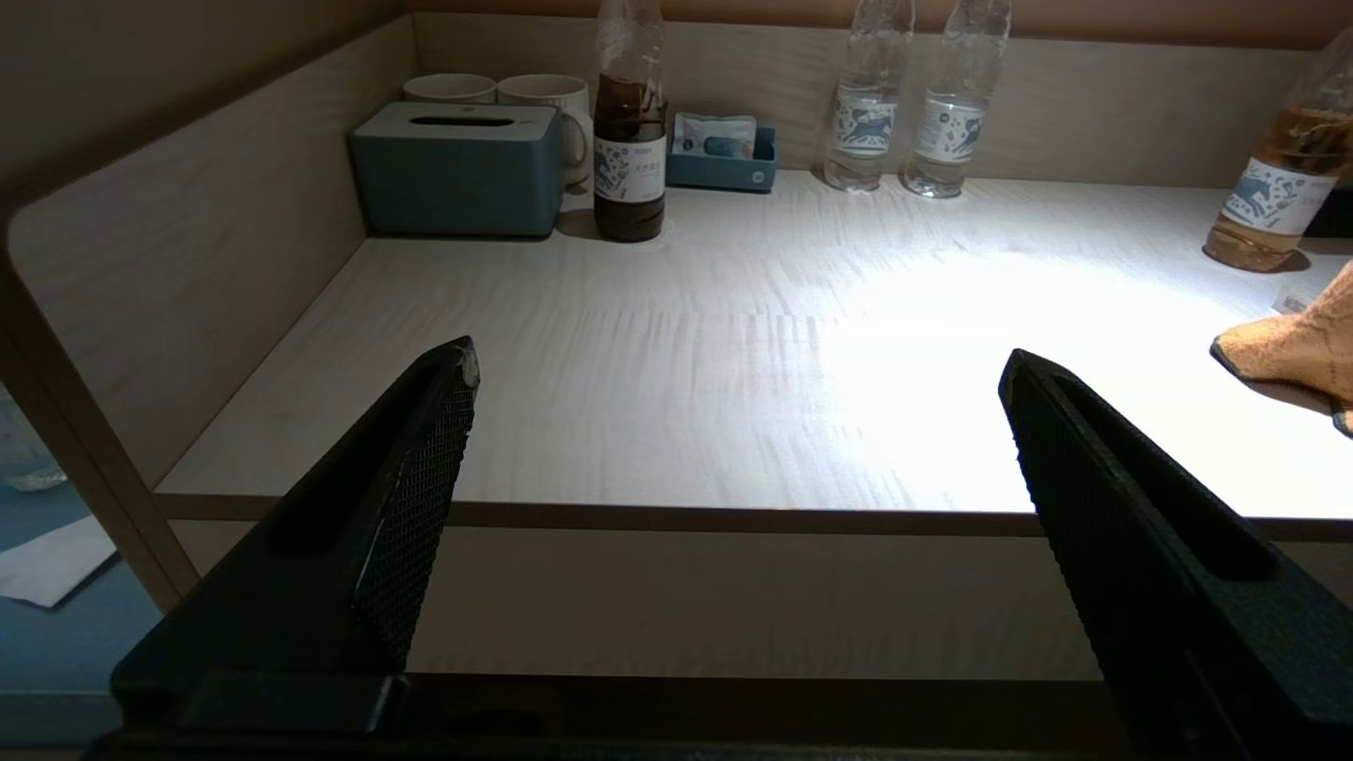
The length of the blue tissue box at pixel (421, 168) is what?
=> 17.5cm
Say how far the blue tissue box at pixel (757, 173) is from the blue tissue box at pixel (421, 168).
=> 33.8cm
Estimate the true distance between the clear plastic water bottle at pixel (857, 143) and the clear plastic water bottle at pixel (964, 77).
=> 11.7cm
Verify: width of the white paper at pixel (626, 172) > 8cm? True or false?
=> false
